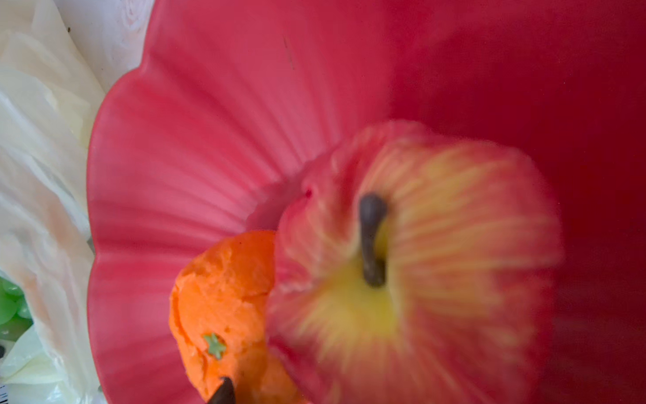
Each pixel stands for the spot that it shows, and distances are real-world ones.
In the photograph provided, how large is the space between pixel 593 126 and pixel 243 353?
107 millimetres

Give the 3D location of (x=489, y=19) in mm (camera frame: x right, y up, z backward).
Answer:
(39, 40, -76)

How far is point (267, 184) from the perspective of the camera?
0.14 meters

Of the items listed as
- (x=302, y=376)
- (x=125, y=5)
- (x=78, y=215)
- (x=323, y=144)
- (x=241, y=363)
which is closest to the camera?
(x=302, y=376)

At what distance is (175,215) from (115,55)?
14.5 centimetres

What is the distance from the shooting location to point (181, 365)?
0.15m

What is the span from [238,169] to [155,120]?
0.124 ft

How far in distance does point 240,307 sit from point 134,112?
0.09 m

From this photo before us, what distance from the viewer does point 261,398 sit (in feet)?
0.28

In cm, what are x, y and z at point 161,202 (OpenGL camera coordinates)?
(-7.9, -0.1, -14.2)

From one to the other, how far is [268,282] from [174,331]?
4.4 centimetres

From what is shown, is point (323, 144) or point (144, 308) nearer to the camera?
point (323, 144)

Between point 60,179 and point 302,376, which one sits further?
point 60,179

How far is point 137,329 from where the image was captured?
0.488 ft

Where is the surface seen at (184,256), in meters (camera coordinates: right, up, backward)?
(-0.072, -0.027, -0.150)

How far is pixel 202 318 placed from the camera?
9.6 centimetres

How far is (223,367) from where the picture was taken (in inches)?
3.62

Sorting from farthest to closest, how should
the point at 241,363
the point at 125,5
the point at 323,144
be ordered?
the point at 125,5 > the point at 323,144 > the point at 241,363

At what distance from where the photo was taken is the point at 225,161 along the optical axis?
0.444 feet

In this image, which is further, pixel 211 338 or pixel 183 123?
pixel 183 123

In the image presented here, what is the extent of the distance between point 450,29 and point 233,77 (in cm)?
7.3

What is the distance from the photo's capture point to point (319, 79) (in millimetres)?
107

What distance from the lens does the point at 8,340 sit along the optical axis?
0.20m
